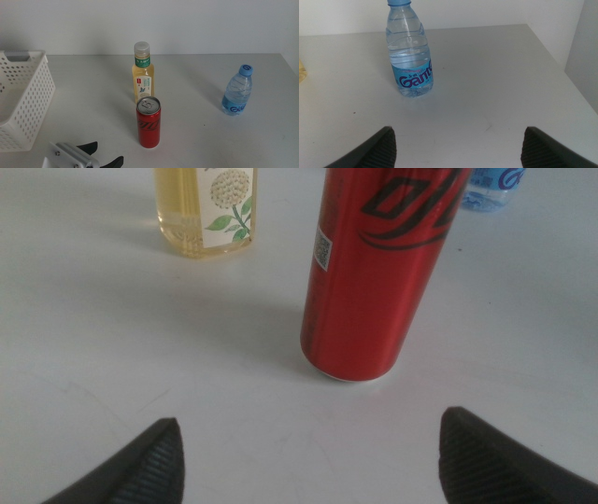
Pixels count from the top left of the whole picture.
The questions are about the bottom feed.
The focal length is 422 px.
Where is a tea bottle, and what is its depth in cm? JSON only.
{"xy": [206, 215], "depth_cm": 28.7}
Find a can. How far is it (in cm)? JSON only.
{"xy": [380, 270], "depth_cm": 18.3}
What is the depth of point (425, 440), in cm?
21.3
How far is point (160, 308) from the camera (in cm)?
26.5
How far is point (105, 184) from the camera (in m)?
0.38
